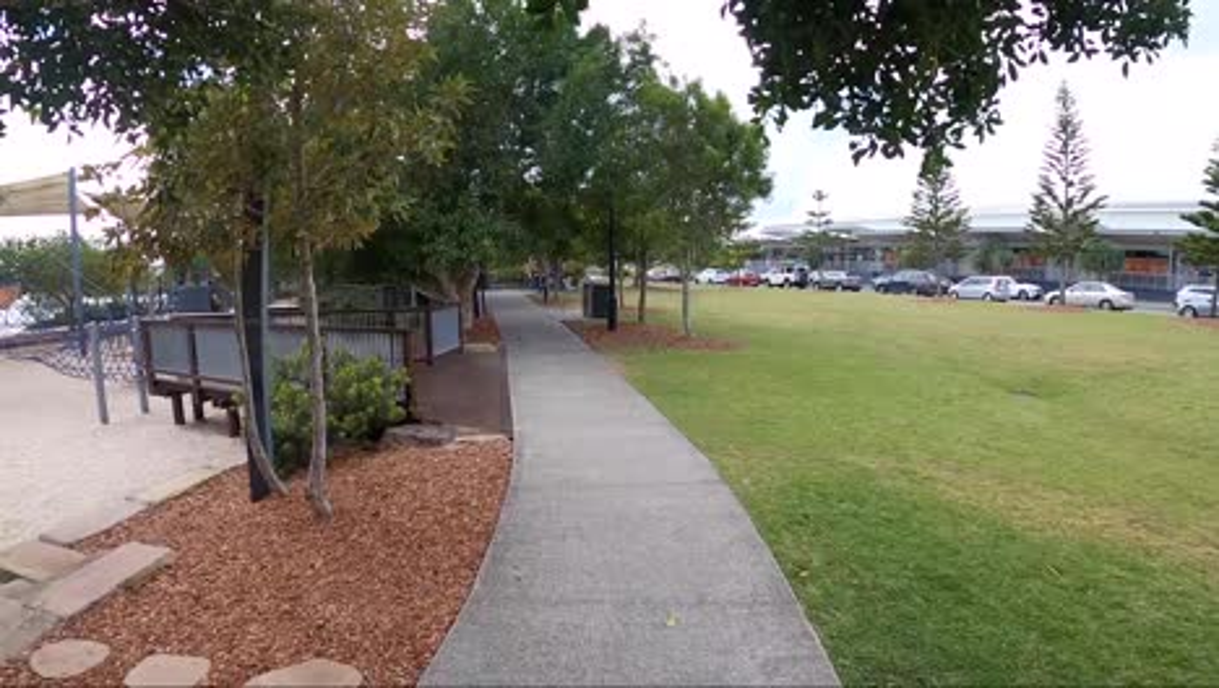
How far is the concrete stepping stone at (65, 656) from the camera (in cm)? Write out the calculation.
Edges: (29, 666), (110, 649)
Actual size ≈ 39.4 cm
Apparent size = √((110 − 29)² + (666 − 649)²) = 83 px
Focal length ≈ 910 px
Depth = focal length × actual size / apparent size = 910 × 39.4 / 83 = 432.0 cm
